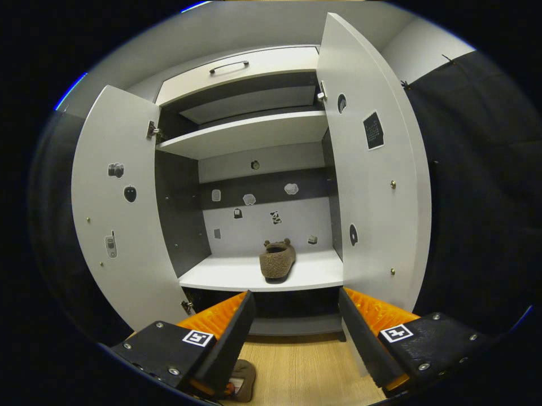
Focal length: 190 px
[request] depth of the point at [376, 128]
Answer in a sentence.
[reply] The image puts the point at [376, 128] at a depth of 15.2 cm.
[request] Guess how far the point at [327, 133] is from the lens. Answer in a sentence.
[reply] The point at [327, 133] sits 50.7 cm from the camera.
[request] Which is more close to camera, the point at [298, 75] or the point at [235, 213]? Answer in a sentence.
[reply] Of the two, the point at [298, 75] and the point at [235, 213], the one nearest the camera is the point at [298, 75].
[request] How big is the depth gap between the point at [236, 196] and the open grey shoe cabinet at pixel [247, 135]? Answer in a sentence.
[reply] Measured from the camera, the point at [236, 196] sits behind the open grey shoe cabinet at pixel [247, 135] by 20.6 cm.
